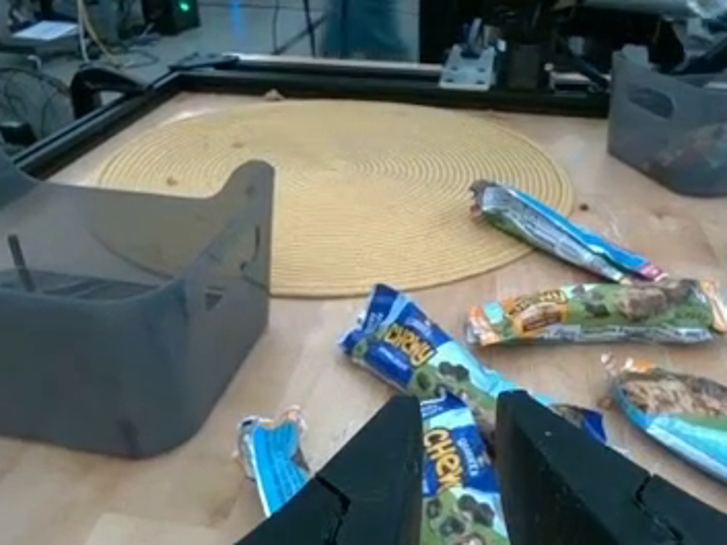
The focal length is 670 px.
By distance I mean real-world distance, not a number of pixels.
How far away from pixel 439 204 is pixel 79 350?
293 millimetres

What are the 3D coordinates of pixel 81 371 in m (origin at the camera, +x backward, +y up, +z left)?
(-0.245, -0.036, 0.102)

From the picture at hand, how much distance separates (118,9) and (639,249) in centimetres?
434.3

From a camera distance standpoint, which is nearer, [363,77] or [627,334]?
[627,334]

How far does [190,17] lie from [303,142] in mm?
4599

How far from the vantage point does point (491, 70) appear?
709mm

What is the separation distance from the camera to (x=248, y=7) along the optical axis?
5.186 metres

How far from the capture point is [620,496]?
0.068 meters

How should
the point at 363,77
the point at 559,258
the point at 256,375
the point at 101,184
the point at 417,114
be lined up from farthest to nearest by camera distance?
the point at 363,77 > the point at 417,114 > the point at 101,184 > the point at 559,258 > the point at 256,375

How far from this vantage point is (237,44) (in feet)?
13.867

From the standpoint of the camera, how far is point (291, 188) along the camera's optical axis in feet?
1.638

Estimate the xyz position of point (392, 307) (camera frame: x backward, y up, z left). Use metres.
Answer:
(-0.319, -0.017, -0.014)

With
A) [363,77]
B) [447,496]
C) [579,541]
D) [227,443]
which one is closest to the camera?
[579,541]

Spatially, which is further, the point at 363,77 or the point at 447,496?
the point at 363,77

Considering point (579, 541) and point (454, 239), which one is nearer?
point (579, 541)

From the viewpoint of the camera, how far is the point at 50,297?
0.228 m

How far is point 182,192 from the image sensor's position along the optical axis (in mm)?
493

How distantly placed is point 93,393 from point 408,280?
19.1cm

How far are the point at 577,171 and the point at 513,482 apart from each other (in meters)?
0.479

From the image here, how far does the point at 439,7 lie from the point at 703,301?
84.8 centimetres

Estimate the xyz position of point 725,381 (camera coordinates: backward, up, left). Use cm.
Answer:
(-30.7, -5.2, -17.3)

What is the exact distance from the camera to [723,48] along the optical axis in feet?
1.982

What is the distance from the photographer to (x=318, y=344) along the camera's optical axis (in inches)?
13.28
